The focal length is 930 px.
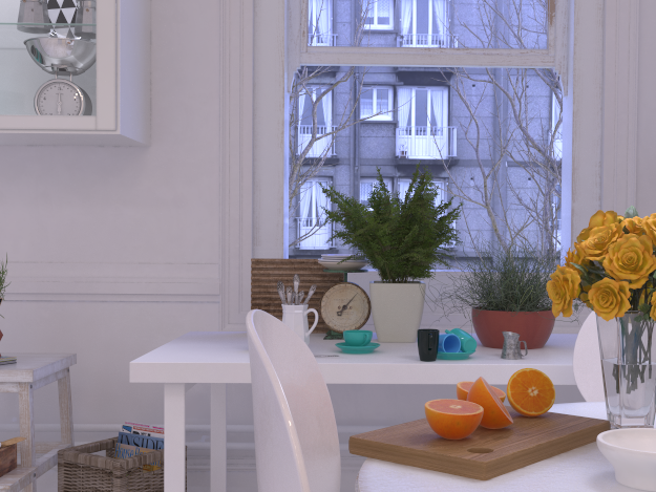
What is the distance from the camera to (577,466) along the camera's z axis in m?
1.19

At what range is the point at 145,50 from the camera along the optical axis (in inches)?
127

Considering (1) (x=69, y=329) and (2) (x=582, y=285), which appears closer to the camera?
(2) (x=582, y=285)

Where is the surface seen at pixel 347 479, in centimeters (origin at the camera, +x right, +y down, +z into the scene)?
(7, 82, 326)

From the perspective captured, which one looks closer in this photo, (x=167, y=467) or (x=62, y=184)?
(x=167, y=467)

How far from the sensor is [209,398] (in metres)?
3.30

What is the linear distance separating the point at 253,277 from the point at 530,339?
92cm

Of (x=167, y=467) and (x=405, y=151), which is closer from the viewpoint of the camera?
(x=167, y=467)

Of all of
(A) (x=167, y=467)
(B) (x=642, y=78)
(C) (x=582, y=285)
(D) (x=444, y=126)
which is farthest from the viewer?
(D) (x=444, y=126)

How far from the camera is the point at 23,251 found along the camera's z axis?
10.9ft

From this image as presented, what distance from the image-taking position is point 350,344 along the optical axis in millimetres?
2458

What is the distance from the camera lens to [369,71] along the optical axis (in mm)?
6591

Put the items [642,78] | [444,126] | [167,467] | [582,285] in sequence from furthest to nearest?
[444,126] → [642,78] → [167,467] → [582,285]

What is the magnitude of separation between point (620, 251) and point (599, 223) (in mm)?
103

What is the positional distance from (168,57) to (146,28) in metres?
0.12

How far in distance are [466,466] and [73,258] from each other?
2.43 metres

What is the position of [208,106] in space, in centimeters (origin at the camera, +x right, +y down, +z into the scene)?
(-41, -49, 329)

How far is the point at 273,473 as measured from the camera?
902 millimetres

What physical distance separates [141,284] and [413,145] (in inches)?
143

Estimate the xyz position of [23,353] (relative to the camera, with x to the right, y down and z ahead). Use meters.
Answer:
(-1.00, 0.35, 3.13)

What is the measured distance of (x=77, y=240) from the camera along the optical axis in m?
3.32

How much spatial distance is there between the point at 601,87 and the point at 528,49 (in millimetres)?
307

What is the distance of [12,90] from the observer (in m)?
2.92
